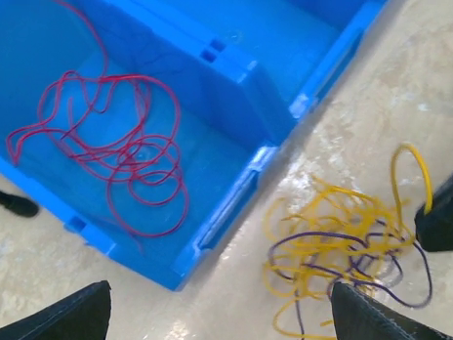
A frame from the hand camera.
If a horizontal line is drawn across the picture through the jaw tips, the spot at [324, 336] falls below it.
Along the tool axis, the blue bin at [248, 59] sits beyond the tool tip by 0.174m.
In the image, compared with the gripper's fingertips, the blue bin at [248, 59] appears higher.
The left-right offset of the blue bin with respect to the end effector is 0.015m to the right.
